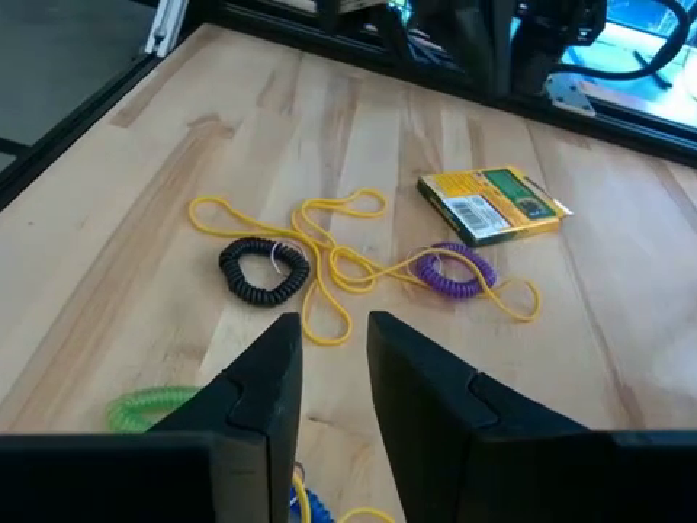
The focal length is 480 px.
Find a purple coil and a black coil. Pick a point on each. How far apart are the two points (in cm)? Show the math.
Purple coil: pixel (455, 289), depth ≈ 29.7 cm
Black coil: pixel (249, 246), depth ≈ 28.3 cm
Difference in the image plane ≈ 13.0 cm
Depth difference = 29.7 - 28.3 = 1.4 cm
Distance = sqrt(difference in the image plane^2 + depth difference^2) = sqrt(13.0^2 + 1.4^2) = 13.1 cm
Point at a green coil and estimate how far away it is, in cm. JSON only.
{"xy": [138, 408], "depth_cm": 20.3}
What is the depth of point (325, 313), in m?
0.269
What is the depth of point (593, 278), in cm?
34.5
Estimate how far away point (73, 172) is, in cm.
30.6
